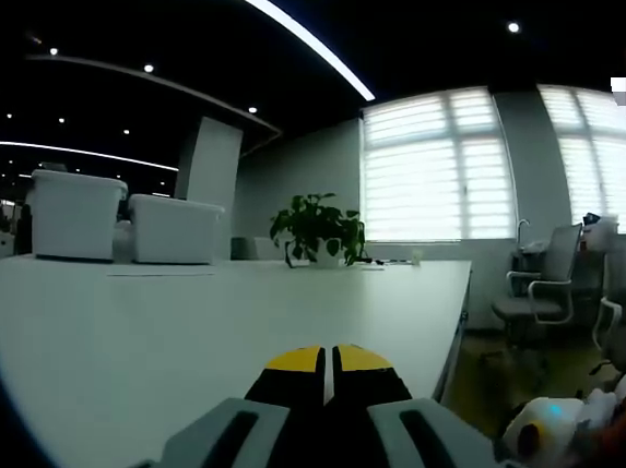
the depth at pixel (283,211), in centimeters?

108.7cm.

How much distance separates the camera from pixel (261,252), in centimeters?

148.1cm.

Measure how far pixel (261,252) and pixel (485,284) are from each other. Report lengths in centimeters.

205.3cm.

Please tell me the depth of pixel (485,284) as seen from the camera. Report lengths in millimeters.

1746mm.

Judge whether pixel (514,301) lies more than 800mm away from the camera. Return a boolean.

True

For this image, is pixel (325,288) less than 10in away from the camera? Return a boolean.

False

